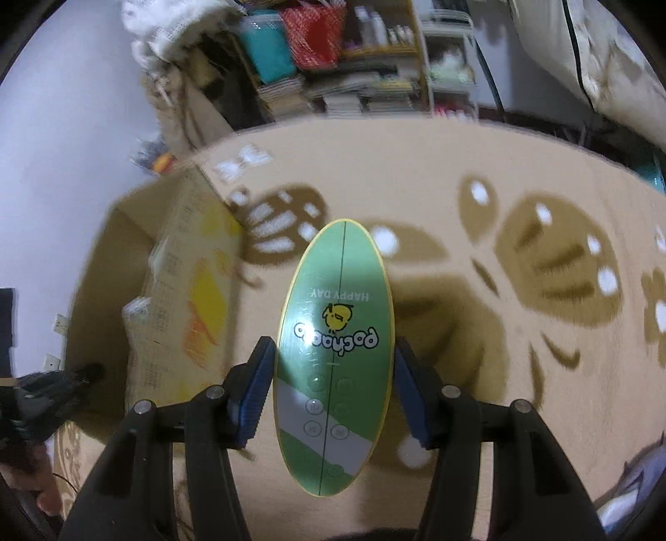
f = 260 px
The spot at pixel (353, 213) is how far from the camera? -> Roughly 267 mm from the viewpoint.
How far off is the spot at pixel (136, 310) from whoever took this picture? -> About 213 mm.
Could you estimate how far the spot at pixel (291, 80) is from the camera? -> About 802 mm.
